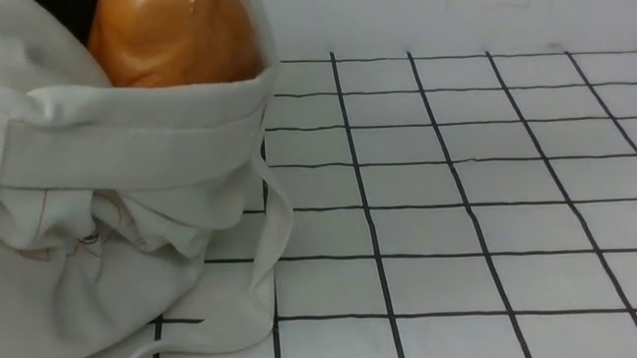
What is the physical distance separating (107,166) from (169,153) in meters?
0.025

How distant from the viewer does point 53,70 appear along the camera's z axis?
27.4 cm

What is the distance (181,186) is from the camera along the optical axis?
0.318m

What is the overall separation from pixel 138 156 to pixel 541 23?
1.184 feet

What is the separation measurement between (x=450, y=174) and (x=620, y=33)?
195 millimetres

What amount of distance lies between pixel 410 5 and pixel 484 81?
0.229 feet

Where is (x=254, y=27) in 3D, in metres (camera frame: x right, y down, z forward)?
(-0.022, -0.053, 0.313)

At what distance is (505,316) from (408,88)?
20.0 centimetres

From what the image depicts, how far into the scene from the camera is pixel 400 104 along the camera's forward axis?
1.703 ft

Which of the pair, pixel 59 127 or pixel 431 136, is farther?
pixel 431 136

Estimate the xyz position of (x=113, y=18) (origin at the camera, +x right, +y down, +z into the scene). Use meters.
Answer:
(-0.068, -0.053, 0.294)

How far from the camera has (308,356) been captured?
0.348m

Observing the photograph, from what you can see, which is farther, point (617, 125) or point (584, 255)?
point (617, 125)

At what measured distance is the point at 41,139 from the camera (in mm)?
266

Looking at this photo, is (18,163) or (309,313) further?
(309,313)

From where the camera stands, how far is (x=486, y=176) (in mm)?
458

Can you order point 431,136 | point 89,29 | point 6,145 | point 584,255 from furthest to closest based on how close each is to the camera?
point 431,136 > point 584,255 > point 89,29 > point 6,145

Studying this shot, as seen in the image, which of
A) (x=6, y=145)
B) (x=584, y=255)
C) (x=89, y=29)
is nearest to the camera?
(x=6, y=145)

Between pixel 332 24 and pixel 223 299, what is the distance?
258 millimetres

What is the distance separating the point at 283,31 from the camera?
0.578 m

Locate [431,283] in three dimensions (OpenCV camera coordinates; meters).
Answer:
(0.048, 0.045, 0.388)

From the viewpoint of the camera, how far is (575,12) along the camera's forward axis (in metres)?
0.578

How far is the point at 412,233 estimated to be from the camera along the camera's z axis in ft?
1.372
